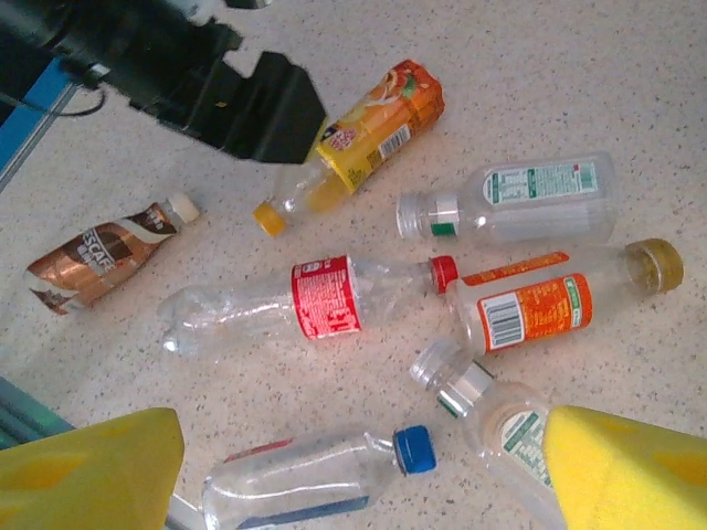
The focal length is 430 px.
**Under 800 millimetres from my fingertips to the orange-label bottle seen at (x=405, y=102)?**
yes

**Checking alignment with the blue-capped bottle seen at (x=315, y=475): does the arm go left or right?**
left

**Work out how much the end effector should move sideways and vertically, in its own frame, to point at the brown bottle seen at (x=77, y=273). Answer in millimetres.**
259 millimetres to the left, 106 millimetres down

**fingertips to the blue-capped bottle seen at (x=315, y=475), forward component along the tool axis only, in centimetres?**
about 12.9 centimetres

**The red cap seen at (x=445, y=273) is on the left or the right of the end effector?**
right

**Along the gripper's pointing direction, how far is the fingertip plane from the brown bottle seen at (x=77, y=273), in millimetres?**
about 284 millimetres

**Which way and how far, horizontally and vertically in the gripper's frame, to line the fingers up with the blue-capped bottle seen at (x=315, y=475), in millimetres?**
29 millimetres to the left, 179 millimetres down

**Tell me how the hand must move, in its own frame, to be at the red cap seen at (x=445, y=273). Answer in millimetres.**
68 millimetres to the right, 79 millimetres down, 233 millimetres forward

